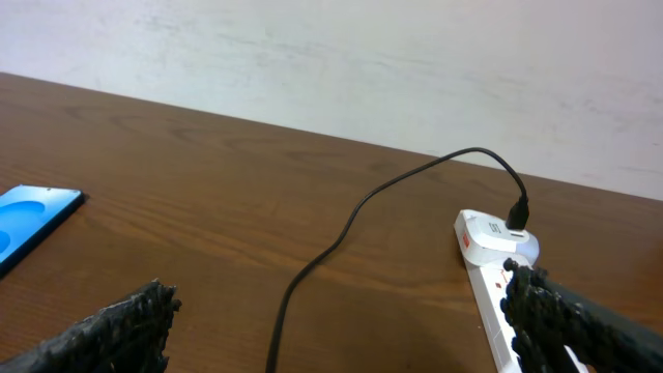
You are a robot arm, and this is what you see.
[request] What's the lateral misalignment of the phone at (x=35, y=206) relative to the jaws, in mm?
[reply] Roughly 300 millimeters to the left for the phone at (x=35, y=206).
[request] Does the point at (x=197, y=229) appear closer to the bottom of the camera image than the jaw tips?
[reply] No.
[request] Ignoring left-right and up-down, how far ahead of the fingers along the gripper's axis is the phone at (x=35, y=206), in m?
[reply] Looks like 0.226 meters.
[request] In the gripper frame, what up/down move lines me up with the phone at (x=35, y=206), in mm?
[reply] In the tool frame, the vertical correction needed to align with the phone at (x=35, y=206) is 90 millimeters down.
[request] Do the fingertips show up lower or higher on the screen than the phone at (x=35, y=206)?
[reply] The fingertips are lower in the photo.
